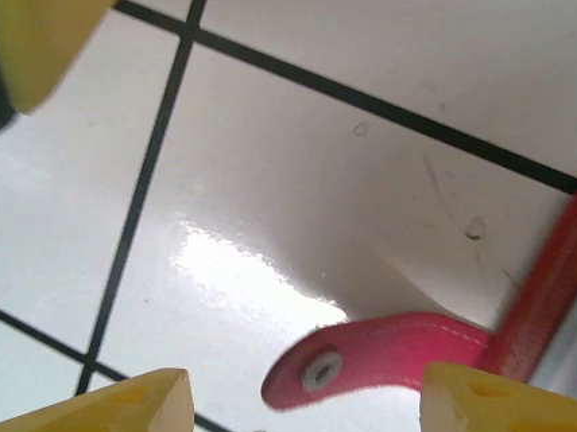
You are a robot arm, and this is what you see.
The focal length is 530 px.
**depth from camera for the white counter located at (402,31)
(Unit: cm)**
~11.7 centimetres.

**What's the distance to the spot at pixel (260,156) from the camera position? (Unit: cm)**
~13.2 centimetres.

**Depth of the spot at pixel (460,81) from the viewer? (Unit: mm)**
~116 millimetres.

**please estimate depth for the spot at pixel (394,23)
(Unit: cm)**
~11.7 centimetres.

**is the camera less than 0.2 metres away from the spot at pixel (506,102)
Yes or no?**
Yes.

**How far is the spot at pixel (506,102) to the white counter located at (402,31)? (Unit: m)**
~0.028 metres.

